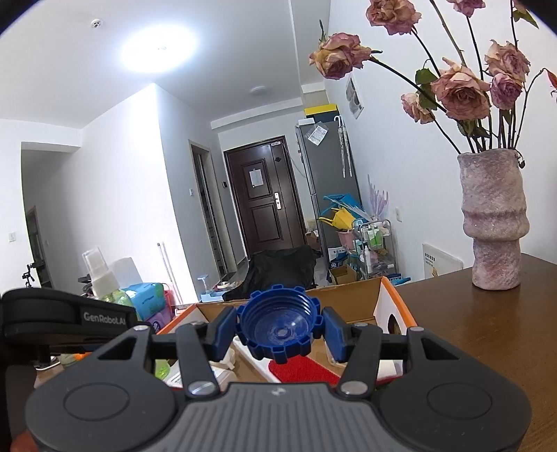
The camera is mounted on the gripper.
- measured depth of the spot at (x=152, y=115): 2.37 m
- distance the pink vase at (x=494, y=223) to the blue ridged screw cap at (x=279, y=327): 0.39 m
- camera depth of the pink vase at (x=494, y=223): 0.30 m
- estimated depth of the blue ridged screw cap at (x=279, y=327): 0.14 m
- 3D dist the red brush at (x=303, y=370) to the spray bottle at (x=101, y=278): 0.22 m
- the spot at (x=189, y=171) → the spot at (x=152, y=115) length: 0.93 m
- nearest pick (the spray bottle at (x=101, y=278), the red brush at (x=303, y=370)): The spray bottle
- the spot at (x=189, y=171) depth (from camera): 3.11 m
